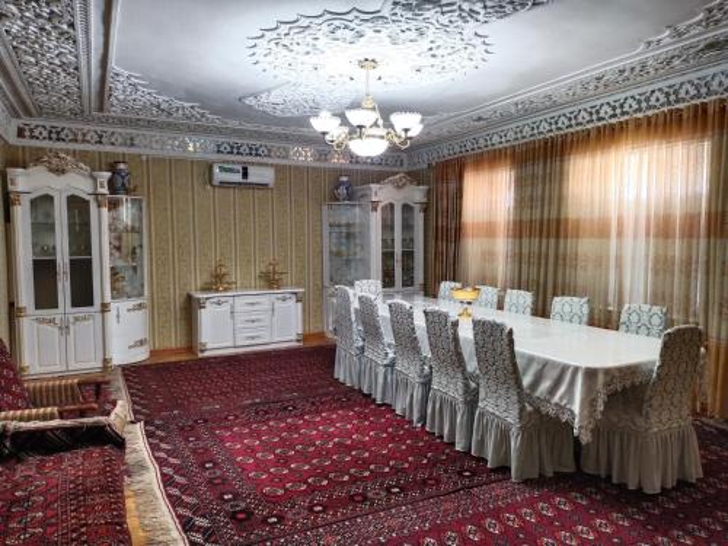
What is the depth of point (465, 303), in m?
4.156
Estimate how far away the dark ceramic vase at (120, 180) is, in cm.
569.1
